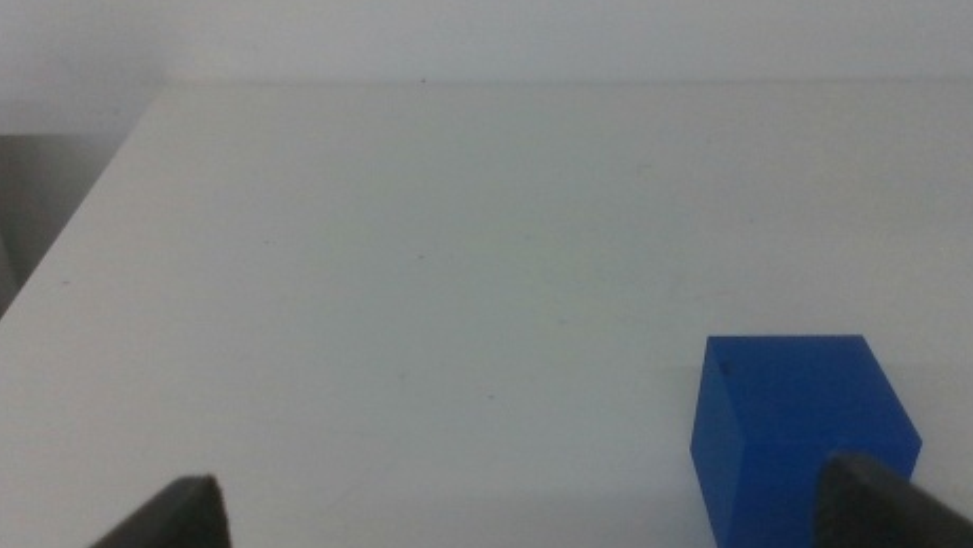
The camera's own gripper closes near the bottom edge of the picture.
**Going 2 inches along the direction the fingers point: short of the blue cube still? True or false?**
true

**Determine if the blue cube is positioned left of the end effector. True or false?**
false

